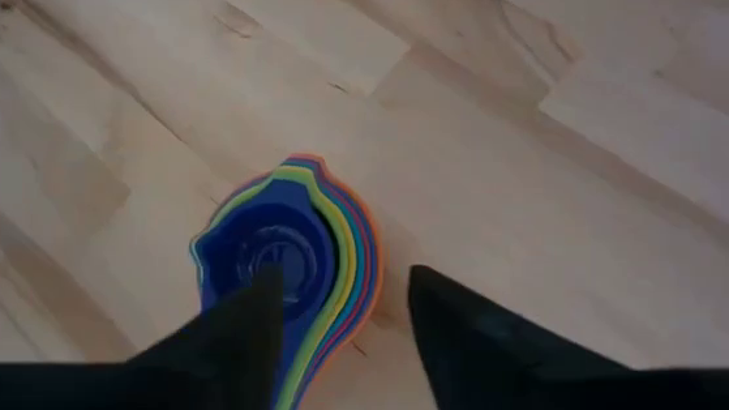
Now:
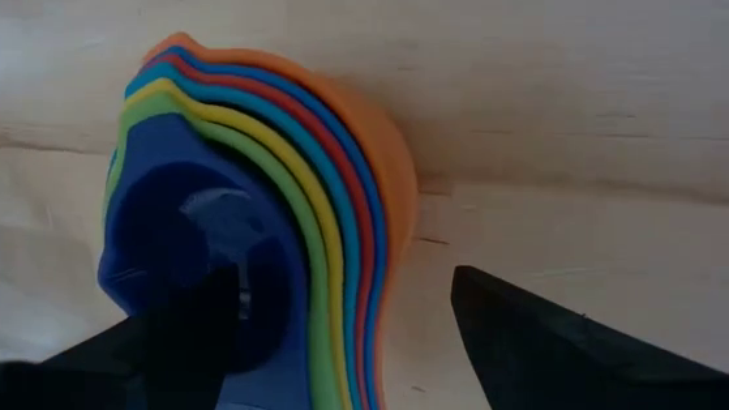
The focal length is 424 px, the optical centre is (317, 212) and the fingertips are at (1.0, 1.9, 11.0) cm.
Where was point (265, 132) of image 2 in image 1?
[343, 220]
